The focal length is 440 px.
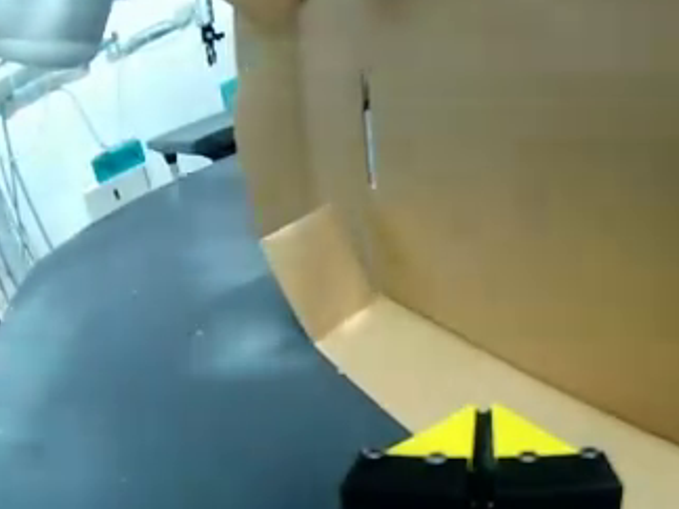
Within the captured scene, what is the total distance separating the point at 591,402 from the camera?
0.101 metres

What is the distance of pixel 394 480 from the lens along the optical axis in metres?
0.075

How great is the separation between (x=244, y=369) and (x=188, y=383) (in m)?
0.028

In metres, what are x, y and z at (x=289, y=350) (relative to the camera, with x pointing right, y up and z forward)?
(-0.022, -0.038, 0.178)

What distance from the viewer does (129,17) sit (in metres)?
1.806

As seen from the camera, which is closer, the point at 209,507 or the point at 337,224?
the point at 209,507

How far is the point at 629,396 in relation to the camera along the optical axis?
9.0cm

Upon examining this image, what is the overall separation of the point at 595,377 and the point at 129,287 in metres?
0.297

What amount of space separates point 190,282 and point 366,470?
8.41 inches

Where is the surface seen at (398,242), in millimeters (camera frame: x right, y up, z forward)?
(22, 4, 162)

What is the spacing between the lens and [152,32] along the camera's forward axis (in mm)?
1857

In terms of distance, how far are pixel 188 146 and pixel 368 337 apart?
1189 mm

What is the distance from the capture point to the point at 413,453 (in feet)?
0.277

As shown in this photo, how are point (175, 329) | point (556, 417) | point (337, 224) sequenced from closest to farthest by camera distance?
point (556, 417) → point (337, 224) → point (175, 329)

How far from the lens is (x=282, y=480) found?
119 millimetres

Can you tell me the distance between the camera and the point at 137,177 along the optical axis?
247.1 centimetres

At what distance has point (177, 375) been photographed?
18.3cm

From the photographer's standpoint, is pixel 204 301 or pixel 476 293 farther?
pixel 204 301

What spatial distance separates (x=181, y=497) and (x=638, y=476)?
0.435 feet

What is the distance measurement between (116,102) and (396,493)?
8.945ft

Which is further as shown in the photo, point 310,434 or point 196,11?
point 196,11

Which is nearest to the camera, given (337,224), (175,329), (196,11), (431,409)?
(431,409)

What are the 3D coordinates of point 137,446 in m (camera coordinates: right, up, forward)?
(-0.084, -0.072, 0.148)
